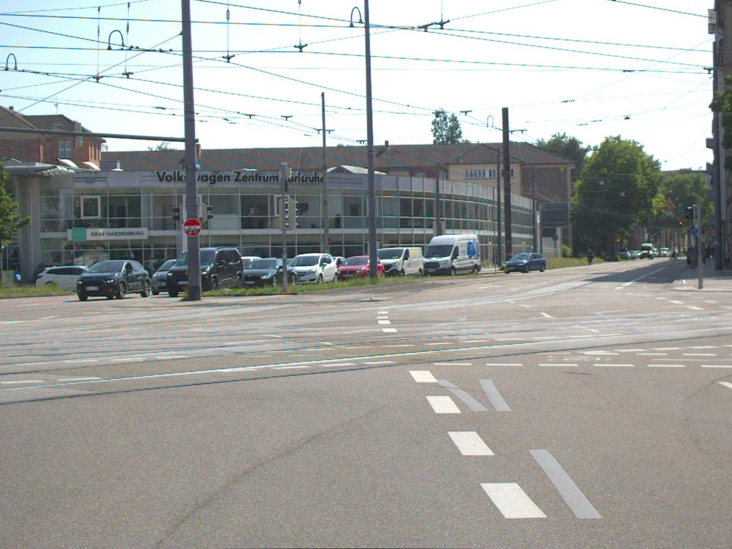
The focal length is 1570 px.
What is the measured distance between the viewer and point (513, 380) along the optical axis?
18.5 meters

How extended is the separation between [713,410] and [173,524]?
25.6 ft

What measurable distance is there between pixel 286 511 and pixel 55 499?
5.08 feet

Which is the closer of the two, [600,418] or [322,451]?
[322,451]

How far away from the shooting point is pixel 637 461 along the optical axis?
39.6 feet

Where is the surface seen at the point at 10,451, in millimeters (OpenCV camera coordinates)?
(-2820, 1398, 12395)

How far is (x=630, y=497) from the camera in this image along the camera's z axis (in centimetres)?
1035

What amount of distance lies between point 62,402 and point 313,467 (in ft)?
17.1

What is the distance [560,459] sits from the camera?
12198 millimetres

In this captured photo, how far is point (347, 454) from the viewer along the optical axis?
40.5 feet

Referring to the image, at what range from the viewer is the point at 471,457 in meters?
12.3

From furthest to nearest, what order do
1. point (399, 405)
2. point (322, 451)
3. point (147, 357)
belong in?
point (147, 357)
point (399, 405)
point (322, 451)

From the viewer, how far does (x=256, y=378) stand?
1876cm

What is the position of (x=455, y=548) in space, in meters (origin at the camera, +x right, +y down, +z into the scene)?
(0.48, 1.47, 8.48)

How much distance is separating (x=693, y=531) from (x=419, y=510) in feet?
5.65

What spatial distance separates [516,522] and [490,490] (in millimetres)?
1261

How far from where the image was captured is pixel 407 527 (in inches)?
364

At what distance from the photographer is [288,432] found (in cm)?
1382

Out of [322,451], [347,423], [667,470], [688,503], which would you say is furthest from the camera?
[347,423]

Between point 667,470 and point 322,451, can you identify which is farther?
point 322,451

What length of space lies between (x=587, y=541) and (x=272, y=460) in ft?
12.7

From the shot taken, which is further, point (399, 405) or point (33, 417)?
point (399, 405)

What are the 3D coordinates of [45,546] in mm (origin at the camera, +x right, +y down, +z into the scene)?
(-1738, 1462, 8468)
